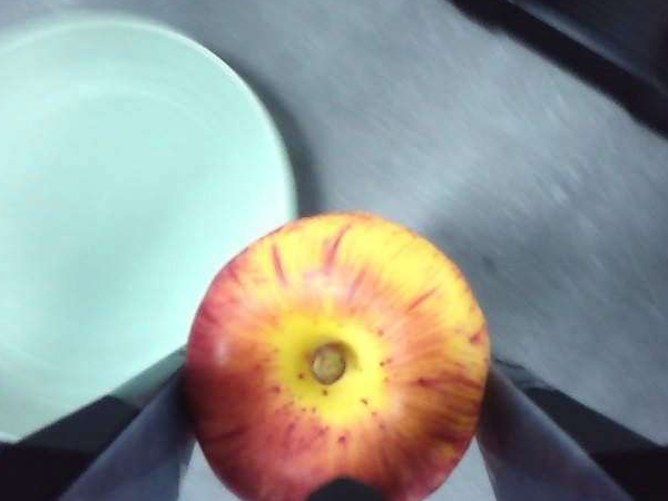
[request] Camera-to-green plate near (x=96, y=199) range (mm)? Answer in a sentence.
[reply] I'd say 261 millimeters.
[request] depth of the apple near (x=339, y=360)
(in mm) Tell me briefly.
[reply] 102 millimeters.
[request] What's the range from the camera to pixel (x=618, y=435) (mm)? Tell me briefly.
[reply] 85 millimeters, roughly.
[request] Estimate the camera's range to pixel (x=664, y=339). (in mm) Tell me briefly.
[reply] Depth: 227 millimeters.
